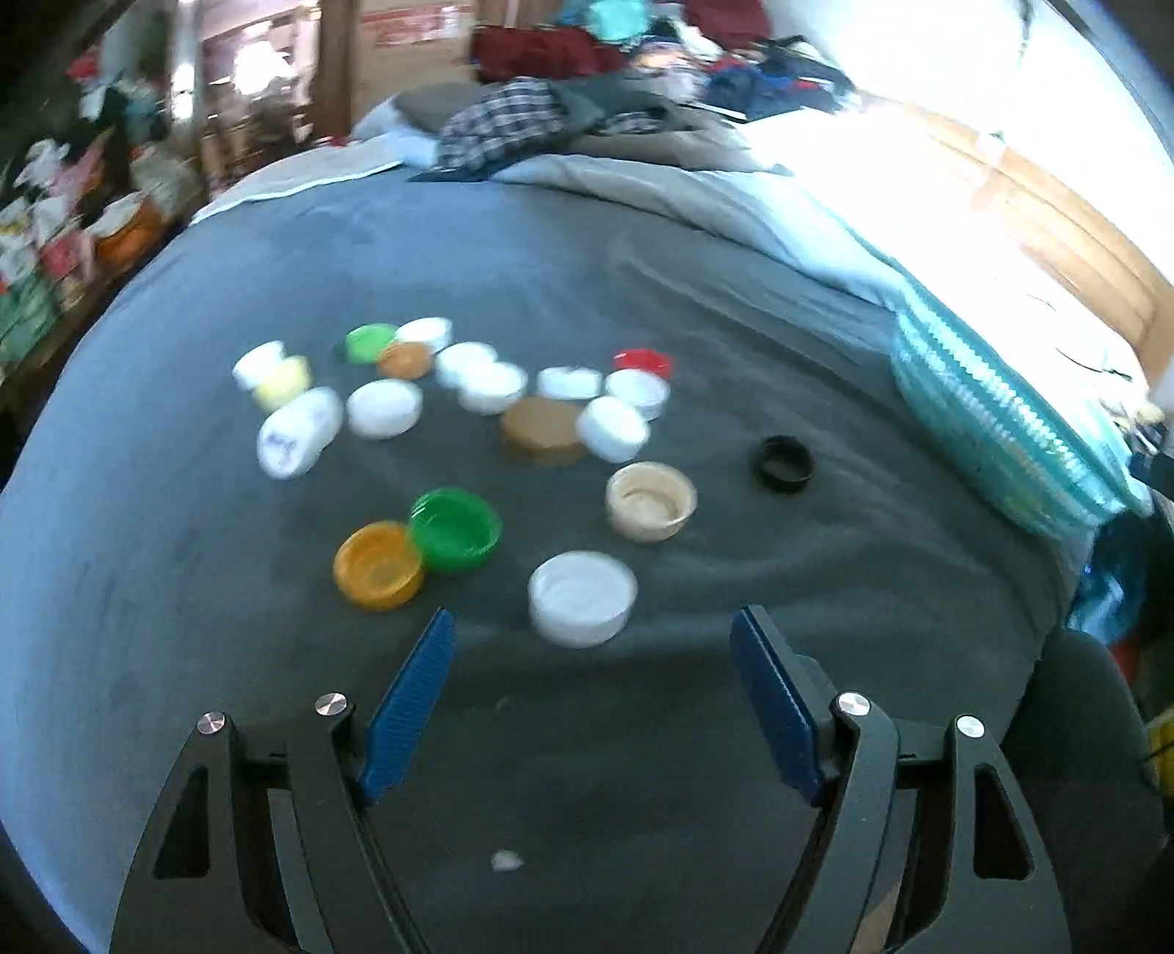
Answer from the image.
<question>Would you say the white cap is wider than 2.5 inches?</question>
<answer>no</answer>
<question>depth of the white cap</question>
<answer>~5.5 inches</answer>
